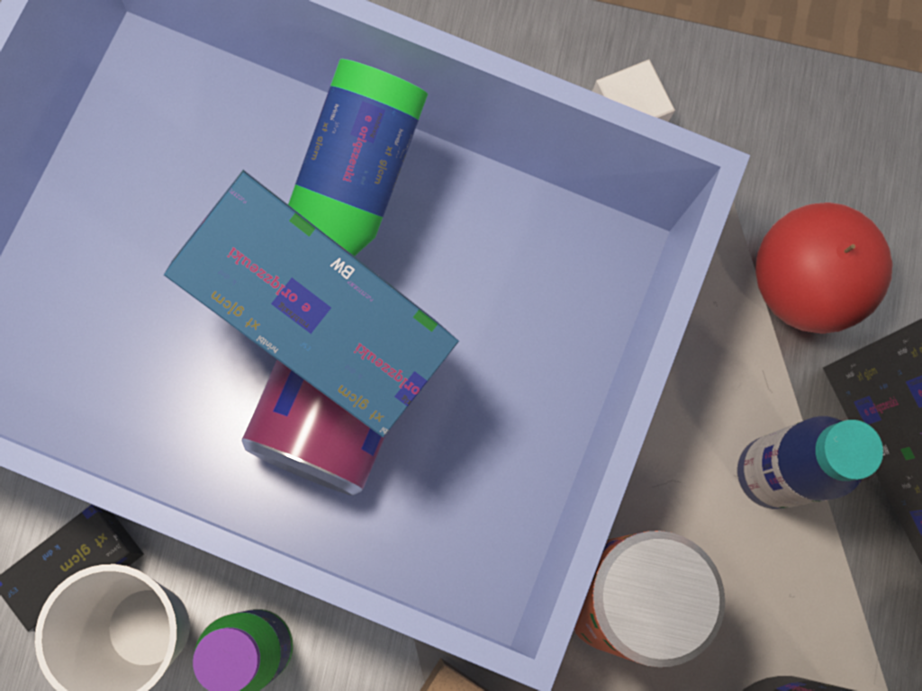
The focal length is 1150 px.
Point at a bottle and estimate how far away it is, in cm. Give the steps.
Location: (357, 153)
Endpoints: (310, 142), (398, 174)
Apparent size = √((398 - 310)² + (174 - 142)²) = 94 px
Physical size ≈ 4.9 cm
Distance from the camera = focal length × physical size / apparent size = 1150 × 4.9 / 94 = 59.9 cm
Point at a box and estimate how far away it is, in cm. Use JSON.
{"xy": [64, 560], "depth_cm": 63.1}
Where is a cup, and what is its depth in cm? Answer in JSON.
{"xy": [110, 631], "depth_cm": 66.0}
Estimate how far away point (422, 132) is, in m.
0.733
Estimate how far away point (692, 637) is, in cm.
56.2
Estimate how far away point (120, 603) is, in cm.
66.4
